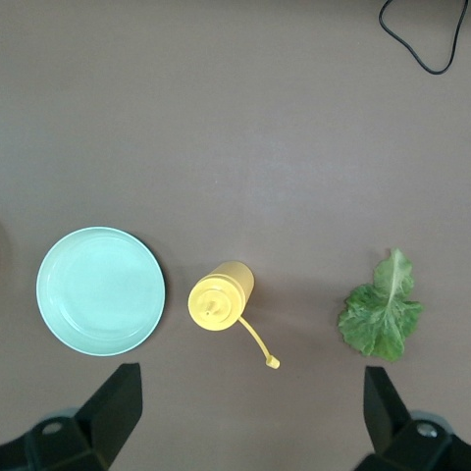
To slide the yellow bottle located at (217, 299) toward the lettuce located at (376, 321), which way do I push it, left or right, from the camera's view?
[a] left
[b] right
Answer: [b]
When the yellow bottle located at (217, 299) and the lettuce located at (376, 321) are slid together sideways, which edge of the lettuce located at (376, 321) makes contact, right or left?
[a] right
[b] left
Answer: [b]
